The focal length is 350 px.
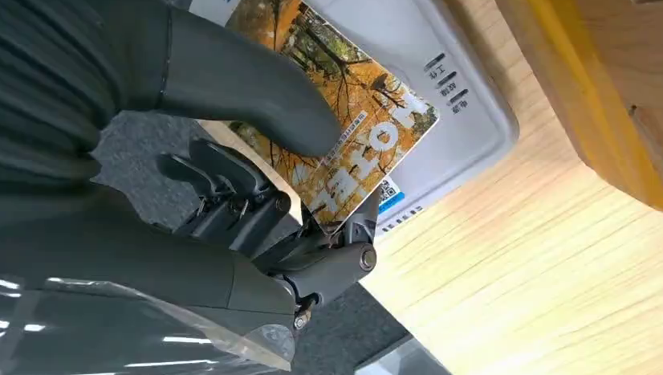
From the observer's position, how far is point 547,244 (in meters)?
0.172

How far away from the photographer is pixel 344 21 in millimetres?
123

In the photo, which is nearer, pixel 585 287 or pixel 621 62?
pixel 621 62

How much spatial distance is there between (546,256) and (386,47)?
0.438 ft

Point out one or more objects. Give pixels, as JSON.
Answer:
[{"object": "card", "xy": [339, 144]}]

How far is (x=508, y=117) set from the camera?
0.127m

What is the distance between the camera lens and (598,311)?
185 mm

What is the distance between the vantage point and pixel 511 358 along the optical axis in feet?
0.670

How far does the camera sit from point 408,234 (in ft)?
0.580

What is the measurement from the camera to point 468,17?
0.133 metres

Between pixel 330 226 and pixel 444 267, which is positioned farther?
pixel 444 267

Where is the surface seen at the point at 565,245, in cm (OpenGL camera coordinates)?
(11.7, -2.9, -17.1)

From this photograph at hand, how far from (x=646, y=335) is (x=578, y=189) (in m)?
0.104

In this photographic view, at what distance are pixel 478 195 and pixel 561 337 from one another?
0.106m

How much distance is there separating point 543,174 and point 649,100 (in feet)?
0.283

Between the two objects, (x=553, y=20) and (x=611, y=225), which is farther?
(x=611, y=225)

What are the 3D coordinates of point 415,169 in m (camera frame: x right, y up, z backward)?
(0.034, 0.008, -0.142)

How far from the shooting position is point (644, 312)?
0.183 metres
